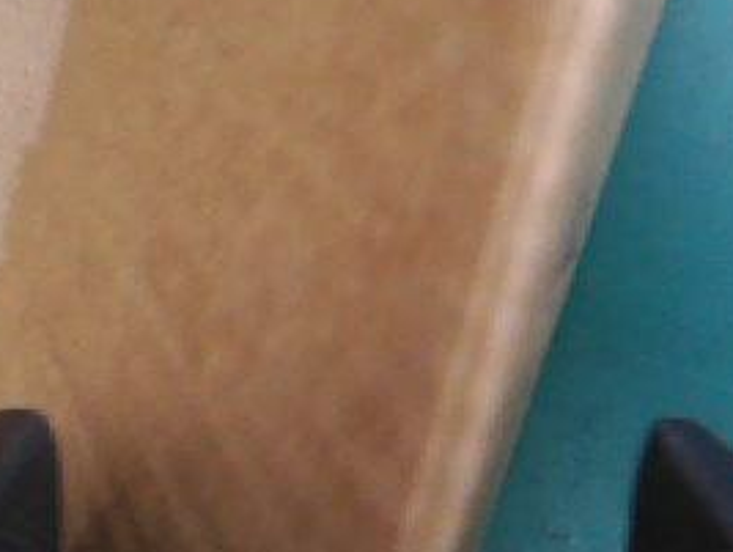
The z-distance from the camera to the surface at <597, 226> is 19cm.
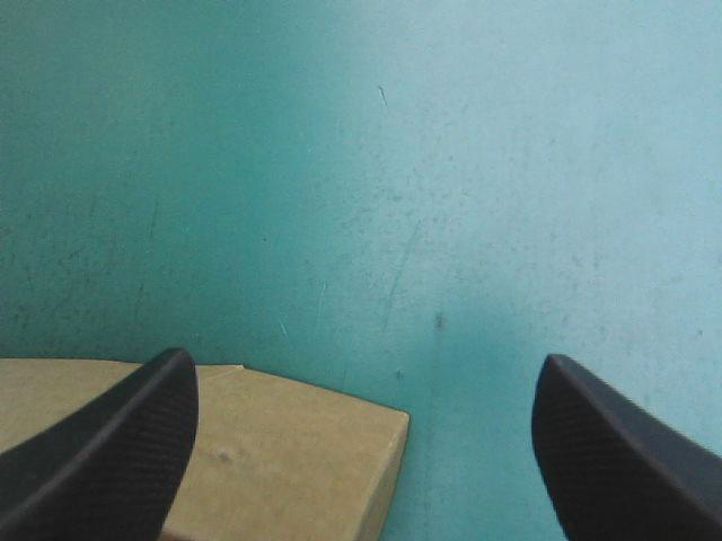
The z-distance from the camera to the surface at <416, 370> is 32cm.
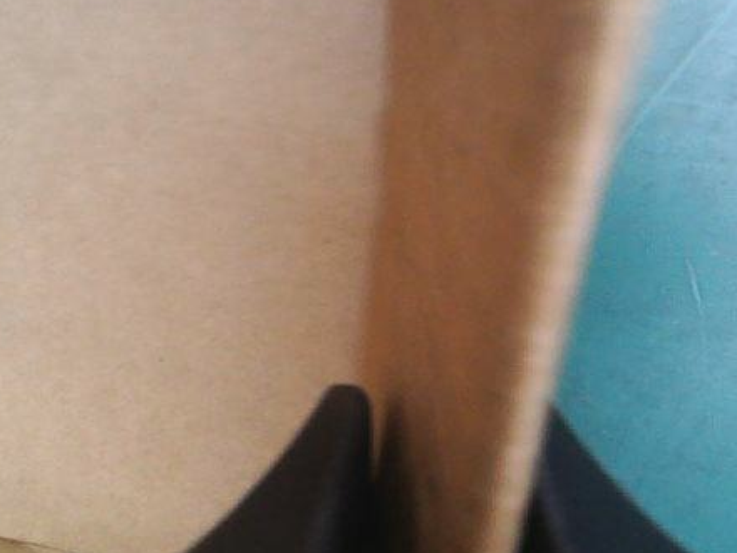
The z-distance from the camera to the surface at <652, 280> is 16cm.
